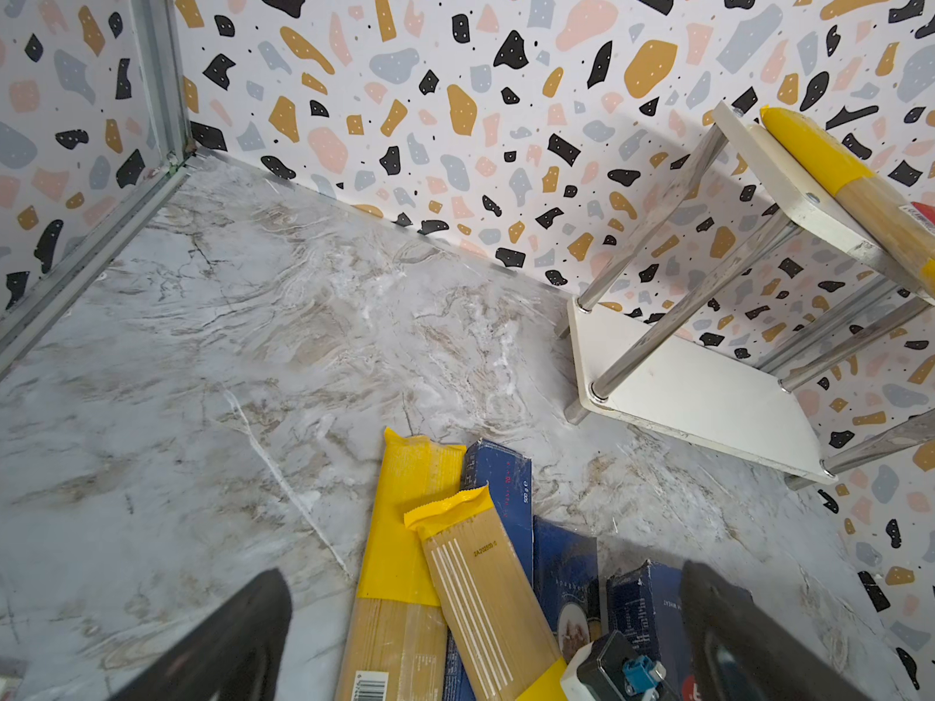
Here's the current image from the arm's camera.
**I need the approach-axis distance from the fingertips to the spaghetti box at 565,553. [cm] Round it. Reply in plain English.**
About 22 cm along the axis.

**Horizontal alignment with the spaghetti box at 565,553 requires moving which way, left or right? Reply in plain English.**
Hmm, right.

